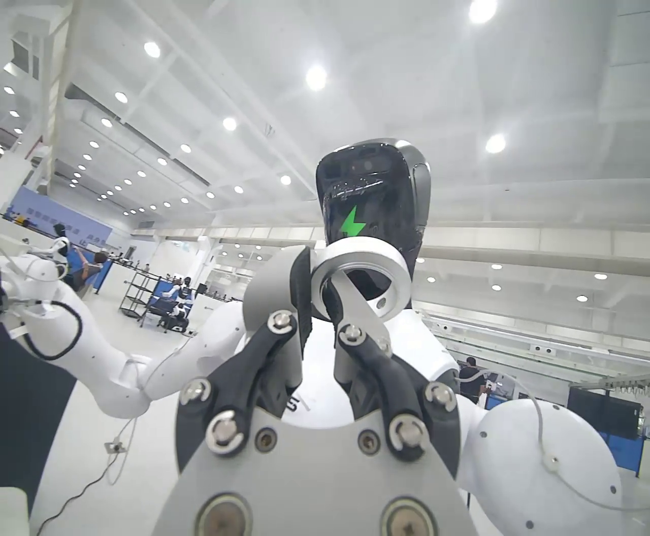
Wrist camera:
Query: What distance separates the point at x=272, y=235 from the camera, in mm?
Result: Somewhere near 8040 millimetres.
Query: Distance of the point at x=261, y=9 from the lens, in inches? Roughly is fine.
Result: 127 inches from the camera.
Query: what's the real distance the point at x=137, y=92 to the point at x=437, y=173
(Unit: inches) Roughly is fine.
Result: roughly 259 inches
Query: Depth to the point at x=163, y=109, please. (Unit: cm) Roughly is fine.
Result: 514 centimetres or so.
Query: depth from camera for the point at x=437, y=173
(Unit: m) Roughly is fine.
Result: Roughly 5.05 metres from the viewpoint.
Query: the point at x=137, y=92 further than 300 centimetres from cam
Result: Yep.
